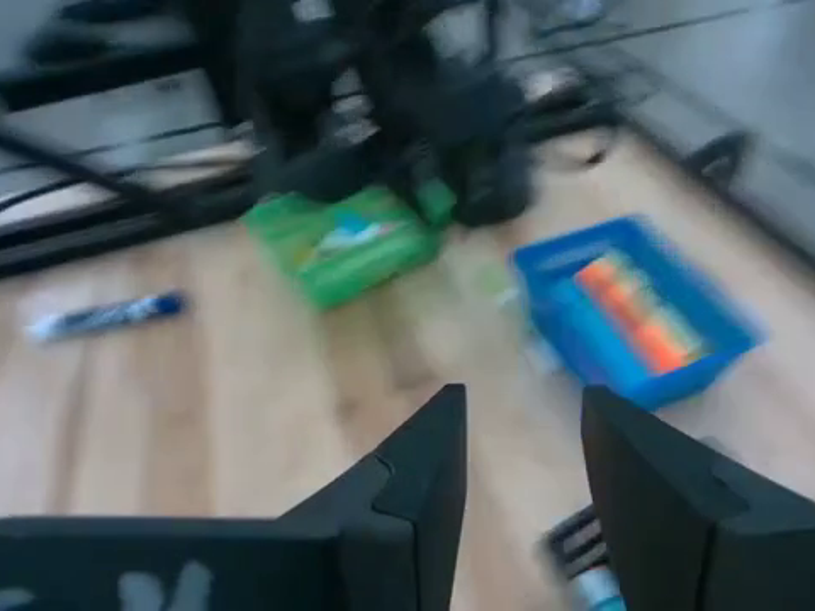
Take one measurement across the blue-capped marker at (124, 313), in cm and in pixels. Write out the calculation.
Physical span ~ 14.0 cm
Edge pixels: (28, 332), (184, 302)
Span in pixels = sqrt((184 - 28)**2 + (332 - 302)**2) = 159 px
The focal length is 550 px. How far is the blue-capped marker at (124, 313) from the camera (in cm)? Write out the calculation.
Distance = focal length * physical span / span in pixels = 550 * 14.0 / 159 = 48.4 cm
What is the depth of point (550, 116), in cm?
67.7
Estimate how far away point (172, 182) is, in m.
0.619
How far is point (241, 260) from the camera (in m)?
0.534
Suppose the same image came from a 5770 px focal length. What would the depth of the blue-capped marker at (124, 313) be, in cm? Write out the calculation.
Distance = focal length * physical span / span in pixels = 5770 * 14.0 / 159 = 508.1 cm
